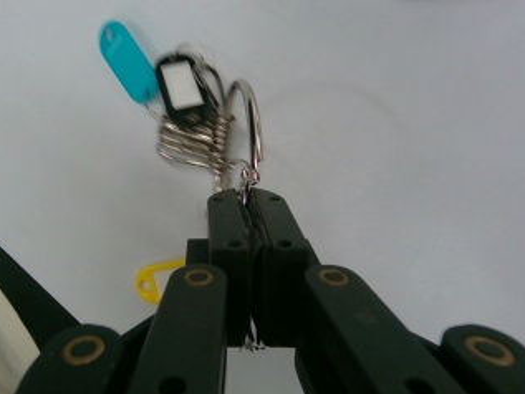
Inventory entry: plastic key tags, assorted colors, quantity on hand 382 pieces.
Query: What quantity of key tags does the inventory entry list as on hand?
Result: 382 pieces
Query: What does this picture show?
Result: A black gripper is closed near a bunch of metal rings and a clip with colored plastic tags, all on a plain pale surface.
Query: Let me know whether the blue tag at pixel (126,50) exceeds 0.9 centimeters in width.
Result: Yes
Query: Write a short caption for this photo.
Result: Robot gripper with tagged key rings
